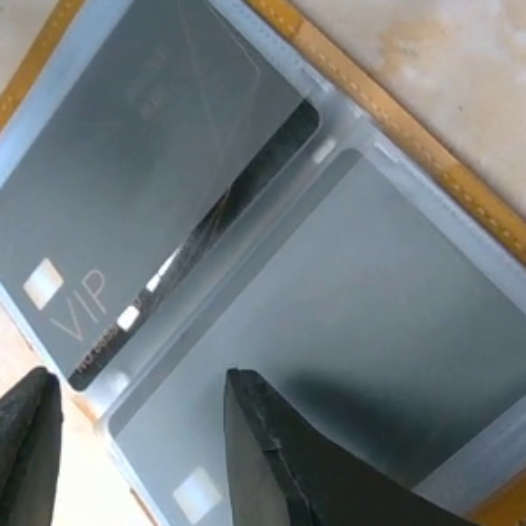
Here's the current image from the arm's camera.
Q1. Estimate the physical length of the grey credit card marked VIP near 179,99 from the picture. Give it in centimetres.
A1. 8.5 cm.

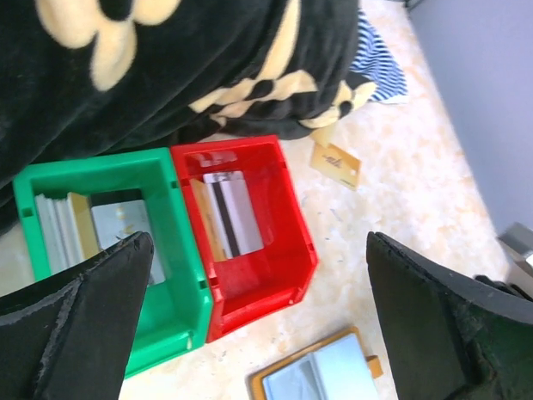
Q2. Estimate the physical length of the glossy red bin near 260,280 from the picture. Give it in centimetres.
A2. 18.1 cm.

